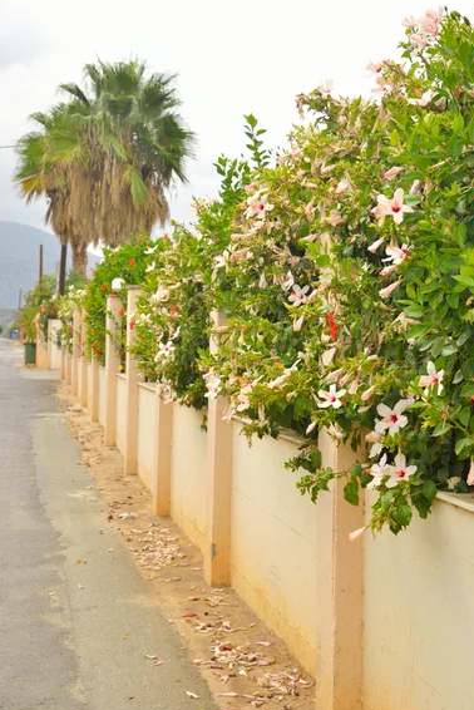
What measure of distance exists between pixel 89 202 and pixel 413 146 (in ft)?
71.4

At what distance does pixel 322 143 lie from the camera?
406 centimetres

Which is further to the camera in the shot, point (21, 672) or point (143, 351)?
point (143, 351)

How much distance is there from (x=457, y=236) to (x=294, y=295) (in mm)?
1715

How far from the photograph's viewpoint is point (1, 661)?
4742 millimetres

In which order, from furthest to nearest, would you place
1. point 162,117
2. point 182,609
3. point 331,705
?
point 162,117 > point 182,609 > point 331,705

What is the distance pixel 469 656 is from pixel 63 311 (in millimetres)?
24304

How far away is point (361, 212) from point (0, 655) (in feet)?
10.6

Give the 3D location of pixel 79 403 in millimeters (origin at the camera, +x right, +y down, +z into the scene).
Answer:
(-3734, 1146, 20073)

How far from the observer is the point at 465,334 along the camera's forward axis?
2.72 m

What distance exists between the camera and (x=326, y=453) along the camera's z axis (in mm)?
4031

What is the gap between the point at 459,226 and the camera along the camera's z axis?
2.67 meters

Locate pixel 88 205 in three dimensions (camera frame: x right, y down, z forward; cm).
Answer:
(-417, -421, 2378)

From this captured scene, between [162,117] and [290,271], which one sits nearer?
[290,271]

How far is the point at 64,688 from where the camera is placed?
4.42 metres

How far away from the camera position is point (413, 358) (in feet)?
10.4

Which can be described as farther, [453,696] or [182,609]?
[182,609]

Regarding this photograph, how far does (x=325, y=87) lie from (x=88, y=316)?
40.5 feet

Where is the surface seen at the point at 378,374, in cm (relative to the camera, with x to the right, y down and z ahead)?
(54, 7, 321)

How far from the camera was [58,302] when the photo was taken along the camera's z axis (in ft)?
106

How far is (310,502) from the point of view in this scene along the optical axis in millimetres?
4447

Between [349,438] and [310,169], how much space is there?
1.40 m

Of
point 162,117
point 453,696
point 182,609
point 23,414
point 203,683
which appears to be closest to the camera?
point 453,696
